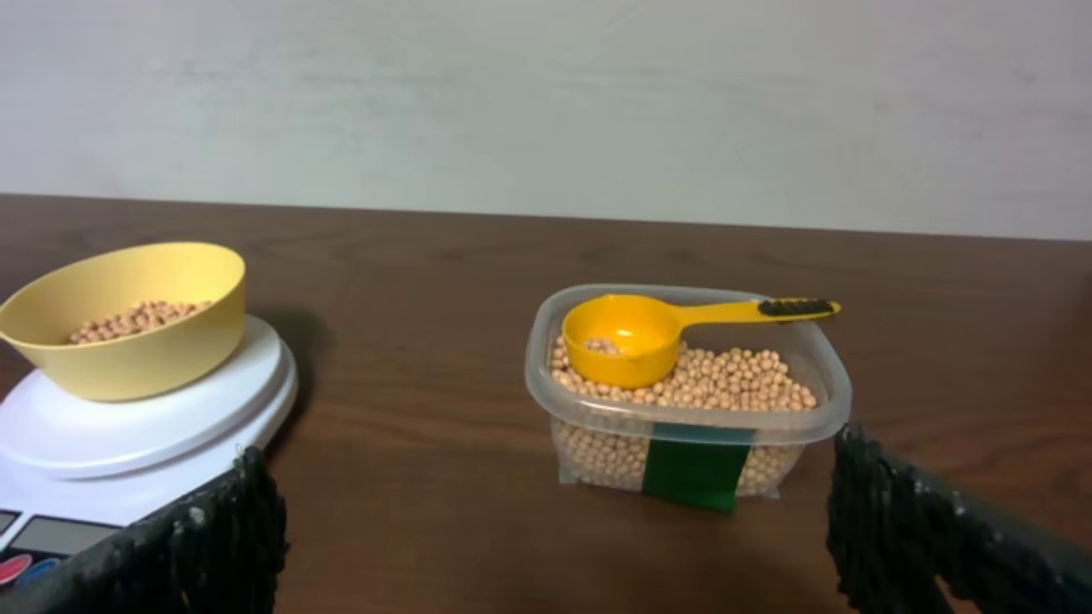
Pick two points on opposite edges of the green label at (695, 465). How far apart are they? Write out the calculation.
Physical size ≈ 4.6 cm
Edge pixels: (649, 454), (737, 476)
Apparent size = sqrt((737 - 649)^2 + (476 - 454)^2) = 91 px
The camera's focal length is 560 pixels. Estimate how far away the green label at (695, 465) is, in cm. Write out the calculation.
Depth = focal length * physical size / apparent size = 560 * 4.6 / 91 = 28.3 cm
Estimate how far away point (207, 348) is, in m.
0.302
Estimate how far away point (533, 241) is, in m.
0.561
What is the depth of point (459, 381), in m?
0.375
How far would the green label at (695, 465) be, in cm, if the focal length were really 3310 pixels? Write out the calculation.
Depth = focal length * physical size / apparent size = 3310 * 4.6 / 91 = 167.3 cm
